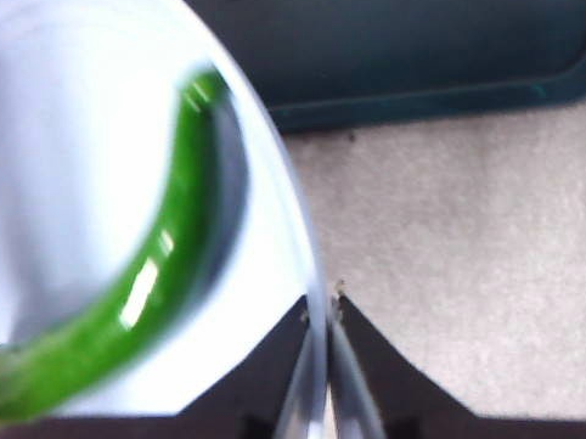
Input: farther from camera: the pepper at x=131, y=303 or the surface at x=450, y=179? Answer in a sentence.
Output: Between the pepper at x=131, y=303 and the surface at x=450, y=179, the object deeper in the scene is the surface at x=450, y=179.
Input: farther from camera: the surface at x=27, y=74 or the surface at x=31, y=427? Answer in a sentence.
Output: Between the surface at x=27, y=74 and the surface at x=31, y=427, the object deeper in the scene is the surface at x=27, y=74.
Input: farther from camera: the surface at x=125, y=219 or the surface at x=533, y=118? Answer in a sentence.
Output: Between the surface at x=125, y=219 and the surface at x=533, y=118, the object deeper in the scene is the surface at x=533, y=118.
